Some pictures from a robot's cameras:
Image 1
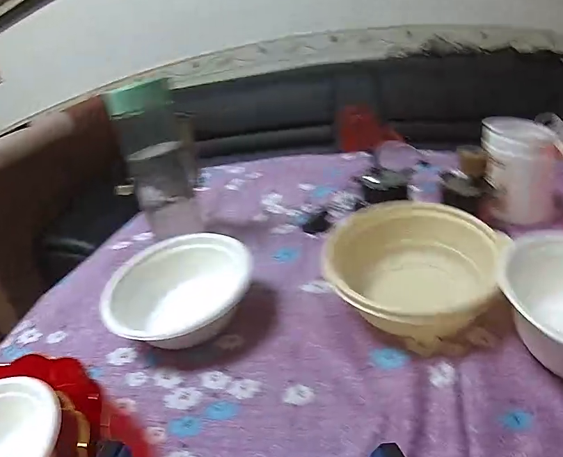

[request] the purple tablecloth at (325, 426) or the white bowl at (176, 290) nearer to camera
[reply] the purple tablecloth
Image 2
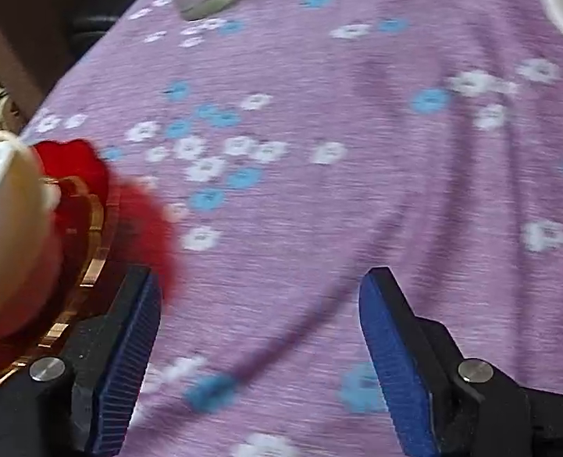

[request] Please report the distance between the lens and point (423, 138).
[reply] approx. 26.3 cm
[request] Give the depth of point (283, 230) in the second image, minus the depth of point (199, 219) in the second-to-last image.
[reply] -23.6 cm
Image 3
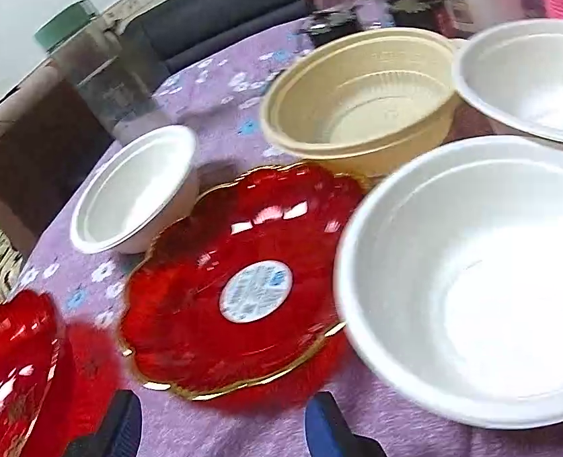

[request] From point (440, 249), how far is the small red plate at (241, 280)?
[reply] approx. 12.0 cm
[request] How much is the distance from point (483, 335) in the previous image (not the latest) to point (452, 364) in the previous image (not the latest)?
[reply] approx. 11.9 cm
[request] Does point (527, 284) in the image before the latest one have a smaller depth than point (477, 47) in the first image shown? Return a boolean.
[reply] true
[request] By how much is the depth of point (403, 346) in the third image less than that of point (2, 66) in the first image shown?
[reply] 178.4 cm
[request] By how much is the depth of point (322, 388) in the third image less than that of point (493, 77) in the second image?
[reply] 9.7 cm
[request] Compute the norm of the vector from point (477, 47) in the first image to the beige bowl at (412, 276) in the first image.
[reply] approx. 150.8 cm
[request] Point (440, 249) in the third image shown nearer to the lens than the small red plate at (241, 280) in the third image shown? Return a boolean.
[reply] true
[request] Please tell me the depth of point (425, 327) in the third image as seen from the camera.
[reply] approx. 16.4 cm
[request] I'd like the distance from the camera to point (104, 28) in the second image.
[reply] approx. 126.2 cm
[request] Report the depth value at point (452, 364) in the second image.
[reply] approx. 8.6 cm
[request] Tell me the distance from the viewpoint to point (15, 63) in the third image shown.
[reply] approx. 185.7 cm
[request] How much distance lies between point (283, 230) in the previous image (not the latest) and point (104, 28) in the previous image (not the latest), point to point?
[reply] approx. 127.2 cm
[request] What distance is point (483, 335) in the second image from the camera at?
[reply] approx. 19.0 cm
